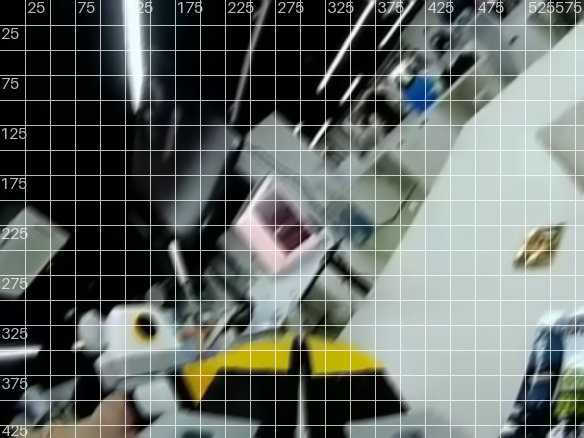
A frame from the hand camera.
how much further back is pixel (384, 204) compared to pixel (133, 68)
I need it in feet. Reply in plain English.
Measured from the camera, pixel (384, 204) sits behind pixel (133, 68) by 6.4 feet.
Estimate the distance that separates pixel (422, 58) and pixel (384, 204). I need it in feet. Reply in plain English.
Straight-line distance, pixel (422, 58) to pixel (384, 204): 10.1 feet.
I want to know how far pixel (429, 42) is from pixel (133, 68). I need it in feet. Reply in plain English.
Measured point to point, pixel (429, 42) and pixel (133, 68) are 15.7 feet apart.
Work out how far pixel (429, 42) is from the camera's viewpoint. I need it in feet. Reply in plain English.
Pixel (429, 42) appears at a camera distance of 14.4 feet.
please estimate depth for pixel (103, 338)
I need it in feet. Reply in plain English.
Seen from the camera, pixel (103, 338) lies at a depth of 0.7 feet.
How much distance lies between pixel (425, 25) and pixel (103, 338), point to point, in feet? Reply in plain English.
As the crow flies, pixel (425, 25) to pixel (103, 338) is 19.1 feet.
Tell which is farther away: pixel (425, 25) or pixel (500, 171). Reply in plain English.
Between pixel (425, 25) and pixel (500, 171), the object deeper in the scene is pixel (425, 25).
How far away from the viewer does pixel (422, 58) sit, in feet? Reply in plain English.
Relative to the camera, pixel (422, 58) sits at a depth of 15.4 feet.
